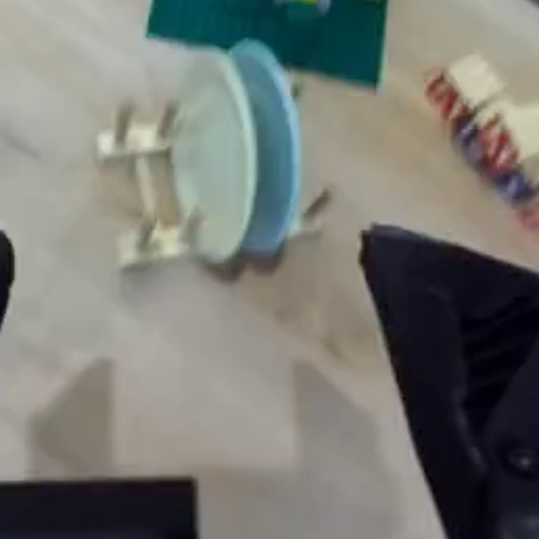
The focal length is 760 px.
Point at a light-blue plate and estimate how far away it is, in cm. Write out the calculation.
Location: (253, 59)
Opposite edges: (262, 45), (275, 252)
Apparent size = sqrt((275 - 262)**2 + (252 - 45)**2) = 207 px
Actual size ~ 10.5 cm
Distance from the camera = focal length * actual size / apparent size = 760 * 10.5 / 207 = 38.6 cm
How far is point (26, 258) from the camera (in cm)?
44.6
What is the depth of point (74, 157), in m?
0.470
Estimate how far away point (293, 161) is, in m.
0.366
